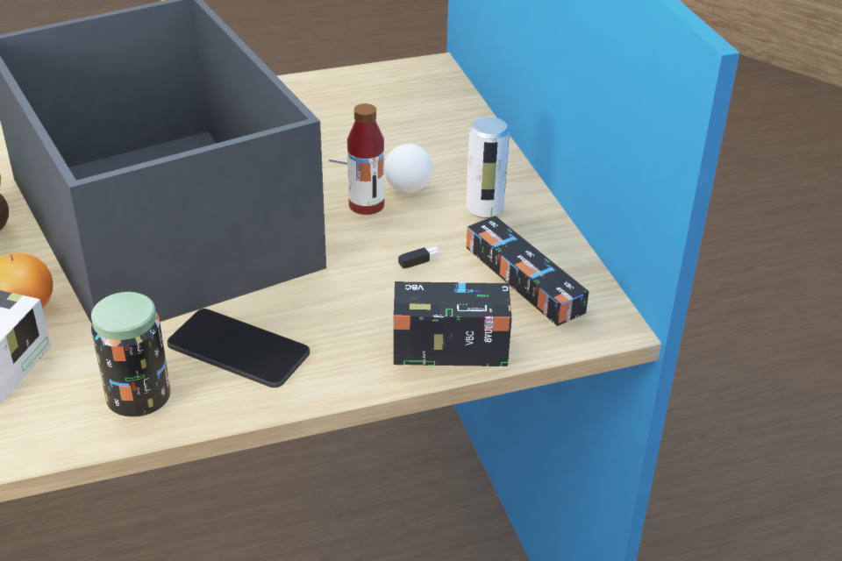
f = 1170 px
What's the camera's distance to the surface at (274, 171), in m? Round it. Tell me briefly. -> 1.4 meters or so.
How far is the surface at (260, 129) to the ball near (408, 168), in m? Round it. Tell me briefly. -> 0.2 meters or so.
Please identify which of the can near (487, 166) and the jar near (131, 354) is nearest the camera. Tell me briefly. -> The jar is closer to the camera.
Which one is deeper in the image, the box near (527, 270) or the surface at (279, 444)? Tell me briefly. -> the surface at (279, 444)
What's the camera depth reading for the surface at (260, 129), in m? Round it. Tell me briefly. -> Looks like 1.6 meters.
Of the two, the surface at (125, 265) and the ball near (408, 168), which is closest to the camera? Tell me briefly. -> The surface at (125, 265), by the look of it.
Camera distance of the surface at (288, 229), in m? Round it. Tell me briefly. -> The surface at (288, 229) sits about 1.4 meters away.
